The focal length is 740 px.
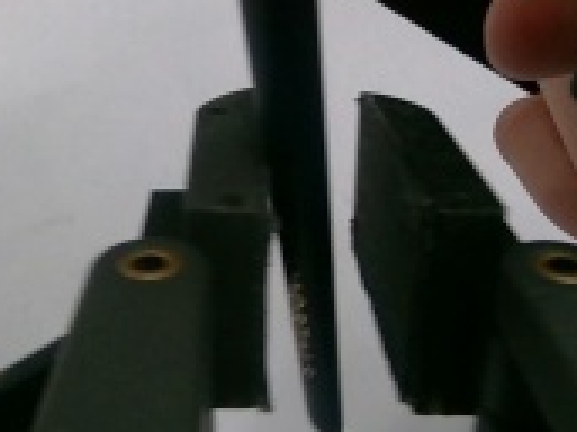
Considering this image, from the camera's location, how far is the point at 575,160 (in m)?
0.127

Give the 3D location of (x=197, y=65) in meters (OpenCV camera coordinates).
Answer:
(-0.040, -0.066, 0.316)

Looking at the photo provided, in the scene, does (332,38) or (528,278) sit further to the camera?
(332,38)

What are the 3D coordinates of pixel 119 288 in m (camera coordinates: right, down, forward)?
(-0.016, 0.007, 0.070)

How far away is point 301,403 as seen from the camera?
0.706ft

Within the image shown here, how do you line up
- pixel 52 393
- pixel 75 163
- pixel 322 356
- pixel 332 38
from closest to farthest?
pixel 52 393 → pixel 322 356 → pixel 75 163 → pixel 332 38

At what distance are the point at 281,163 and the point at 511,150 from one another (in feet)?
0.265

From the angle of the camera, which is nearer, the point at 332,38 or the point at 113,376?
the point at 113,376

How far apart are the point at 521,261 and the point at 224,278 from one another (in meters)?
0.031

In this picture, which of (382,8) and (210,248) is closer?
(210,248)

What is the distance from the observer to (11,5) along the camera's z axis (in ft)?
0.945

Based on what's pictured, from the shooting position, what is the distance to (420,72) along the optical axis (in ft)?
1.346

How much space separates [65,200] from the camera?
0.227 metres

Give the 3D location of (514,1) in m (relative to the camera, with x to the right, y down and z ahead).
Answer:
(0.030, -0.029, 0.098)

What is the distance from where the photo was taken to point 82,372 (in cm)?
5.9

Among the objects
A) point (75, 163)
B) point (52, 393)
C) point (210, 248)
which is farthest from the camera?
point (75, 163)

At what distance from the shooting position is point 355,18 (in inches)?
16.74

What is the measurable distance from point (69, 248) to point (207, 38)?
153 mm

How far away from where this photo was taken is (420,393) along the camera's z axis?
0.087 metres

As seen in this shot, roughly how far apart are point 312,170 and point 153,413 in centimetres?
3.9

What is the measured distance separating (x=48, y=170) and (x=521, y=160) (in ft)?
0.493

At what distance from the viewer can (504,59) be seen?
0.334 feet
